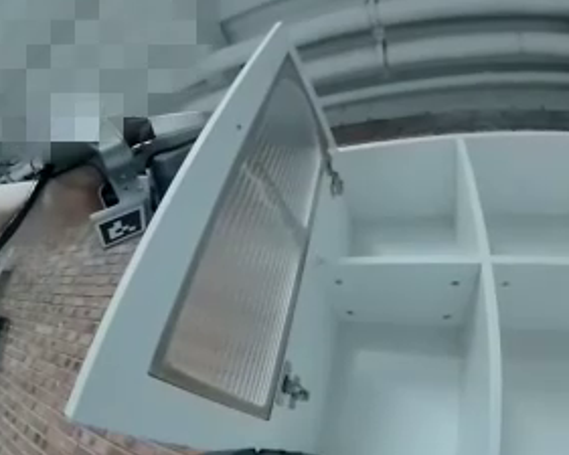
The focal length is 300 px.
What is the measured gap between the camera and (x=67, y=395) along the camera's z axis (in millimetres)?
911

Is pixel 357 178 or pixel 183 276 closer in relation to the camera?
pixel 183 276

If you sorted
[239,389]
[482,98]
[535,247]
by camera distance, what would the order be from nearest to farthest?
[239,389]
[535,247]
[482,98]

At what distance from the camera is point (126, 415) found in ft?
0.555

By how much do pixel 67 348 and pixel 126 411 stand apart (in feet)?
4.275

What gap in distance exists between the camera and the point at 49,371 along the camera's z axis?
40.64 inches

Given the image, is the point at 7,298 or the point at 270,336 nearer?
the point at 270,336

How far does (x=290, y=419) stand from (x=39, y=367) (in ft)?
4.570

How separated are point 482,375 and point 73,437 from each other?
1243mm

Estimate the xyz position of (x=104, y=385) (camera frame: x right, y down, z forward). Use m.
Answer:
(-0.119, 0.100, 0.161)

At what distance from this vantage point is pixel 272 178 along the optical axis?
16.74 inches

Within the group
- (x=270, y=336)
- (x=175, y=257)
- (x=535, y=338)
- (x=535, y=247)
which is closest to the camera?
(x=175, y=257)

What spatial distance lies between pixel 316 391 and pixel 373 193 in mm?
508

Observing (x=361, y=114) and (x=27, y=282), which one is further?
(x=27, y=282)

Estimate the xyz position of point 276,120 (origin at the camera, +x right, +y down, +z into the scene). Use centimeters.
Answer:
(-1.1, -16.0, 46.0)

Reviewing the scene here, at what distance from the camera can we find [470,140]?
62.7 cm

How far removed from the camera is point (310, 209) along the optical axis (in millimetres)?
553

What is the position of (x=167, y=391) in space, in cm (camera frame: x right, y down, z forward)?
(-9.4, 12.8, 20.8)

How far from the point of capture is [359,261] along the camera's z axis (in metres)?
0.506

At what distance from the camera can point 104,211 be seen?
263mm

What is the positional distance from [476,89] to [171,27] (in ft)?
4.865

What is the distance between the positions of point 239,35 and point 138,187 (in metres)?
1.564

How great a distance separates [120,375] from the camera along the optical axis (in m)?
0.174
